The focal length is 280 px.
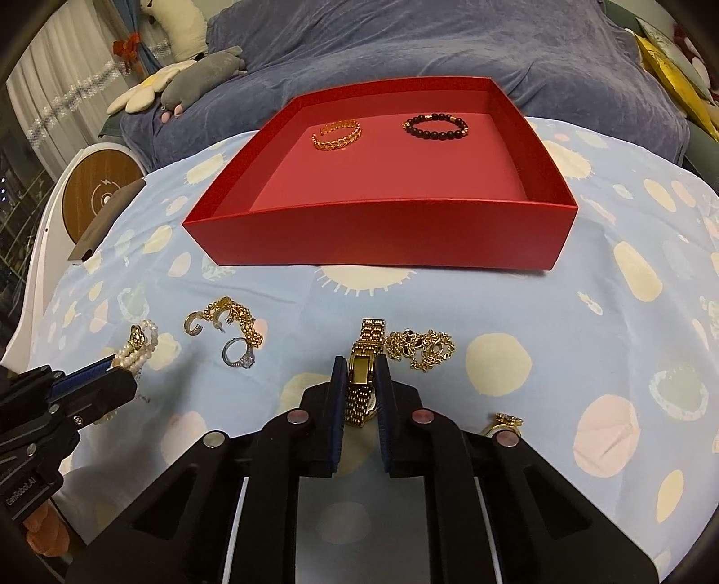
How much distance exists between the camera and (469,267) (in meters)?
0.153

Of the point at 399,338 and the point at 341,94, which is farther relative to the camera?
the point at 341,94

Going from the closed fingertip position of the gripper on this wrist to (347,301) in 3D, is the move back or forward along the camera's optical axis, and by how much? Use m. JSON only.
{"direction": "forward", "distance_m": 0.028}

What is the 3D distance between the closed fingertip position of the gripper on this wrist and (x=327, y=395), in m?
0.039

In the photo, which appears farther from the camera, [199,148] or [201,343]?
[199,148]

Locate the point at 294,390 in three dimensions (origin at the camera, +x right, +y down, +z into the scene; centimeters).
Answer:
(-3.4, 5.1, 13.4)

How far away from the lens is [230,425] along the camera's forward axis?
12.8 cm

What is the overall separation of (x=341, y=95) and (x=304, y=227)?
0.236 m

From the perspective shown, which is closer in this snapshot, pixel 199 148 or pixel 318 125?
pixel 318 125

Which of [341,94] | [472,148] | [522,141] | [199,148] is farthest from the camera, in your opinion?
[199,148]

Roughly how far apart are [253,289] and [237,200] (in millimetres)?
93

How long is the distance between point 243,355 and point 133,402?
0.112 m

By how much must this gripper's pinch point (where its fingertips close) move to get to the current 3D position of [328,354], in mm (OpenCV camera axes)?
(-17, -4, 13)

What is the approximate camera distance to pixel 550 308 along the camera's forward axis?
128 mm

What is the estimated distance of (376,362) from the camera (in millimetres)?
114

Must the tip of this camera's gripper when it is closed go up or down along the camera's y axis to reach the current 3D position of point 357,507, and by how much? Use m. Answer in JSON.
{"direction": "down", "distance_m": 0.060}

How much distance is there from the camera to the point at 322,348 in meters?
0.144

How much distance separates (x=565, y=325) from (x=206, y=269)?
0.253m

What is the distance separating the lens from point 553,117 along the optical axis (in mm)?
487

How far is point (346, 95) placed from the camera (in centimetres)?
27.0

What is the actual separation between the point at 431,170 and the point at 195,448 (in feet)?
0.761

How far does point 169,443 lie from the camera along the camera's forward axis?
0.124 m

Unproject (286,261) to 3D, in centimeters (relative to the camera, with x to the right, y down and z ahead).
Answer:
(-4.8, -2.0, 17.8)

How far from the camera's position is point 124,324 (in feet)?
0.629

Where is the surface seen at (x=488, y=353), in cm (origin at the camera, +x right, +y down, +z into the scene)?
(6.4, 3.1, 12.5)

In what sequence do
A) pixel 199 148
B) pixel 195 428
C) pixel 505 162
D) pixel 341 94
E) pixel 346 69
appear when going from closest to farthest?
pixel 195 428 → pixel 505 162 → pixel 341 94 → pixel 346 69 → pixel 199 148

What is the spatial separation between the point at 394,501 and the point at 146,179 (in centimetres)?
65.5
